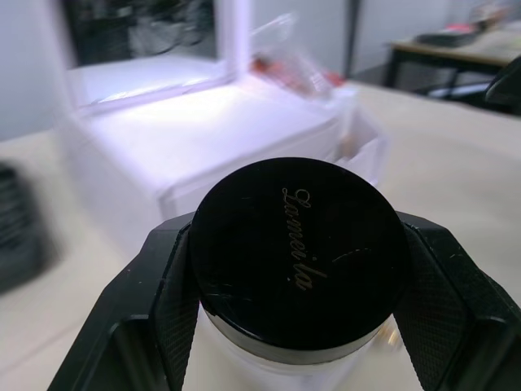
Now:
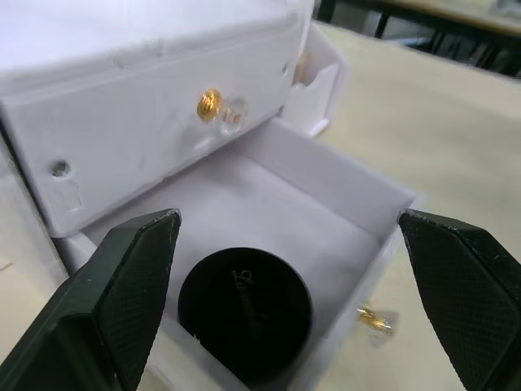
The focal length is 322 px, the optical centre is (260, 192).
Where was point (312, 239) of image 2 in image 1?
hidden
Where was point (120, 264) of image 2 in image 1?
on the gripper
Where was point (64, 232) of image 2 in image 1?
hidden
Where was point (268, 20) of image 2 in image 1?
[309, 128]
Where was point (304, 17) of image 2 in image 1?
[339, 119]
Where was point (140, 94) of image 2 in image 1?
hidden
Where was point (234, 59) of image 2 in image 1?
hidden
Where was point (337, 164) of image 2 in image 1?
hidden
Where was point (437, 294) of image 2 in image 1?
on the gripper
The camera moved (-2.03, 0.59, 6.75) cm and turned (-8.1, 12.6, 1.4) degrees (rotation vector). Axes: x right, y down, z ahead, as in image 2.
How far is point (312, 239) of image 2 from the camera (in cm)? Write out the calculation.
In image 1: hidden, so can't triangulate
Depth by eye: about 20.6 cm
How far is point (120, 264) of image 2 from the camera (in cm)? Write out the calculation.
In image 1: it moves with the camera, so can't triangulate
Depth by eye: about 5.8 cm
